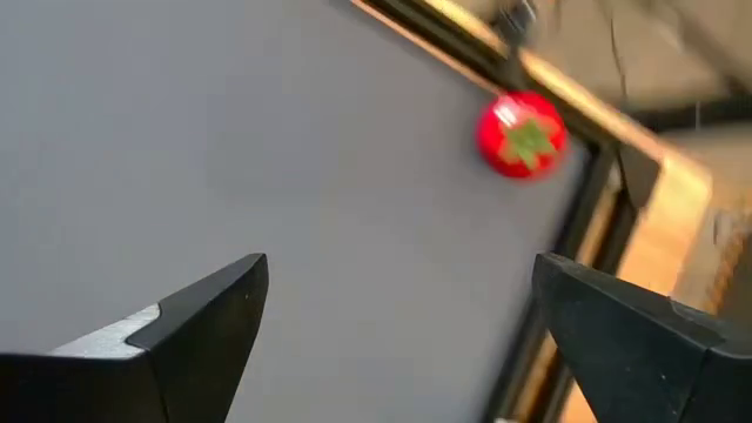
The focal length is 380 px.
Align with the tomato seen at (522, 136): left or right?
right
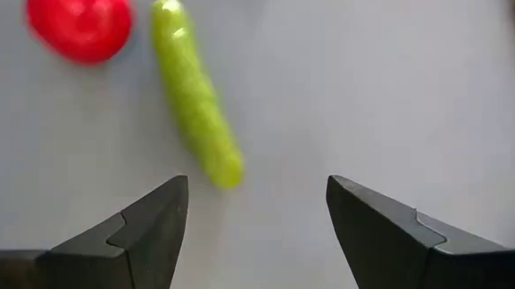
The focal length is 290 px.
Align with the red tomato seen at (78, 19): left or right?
left
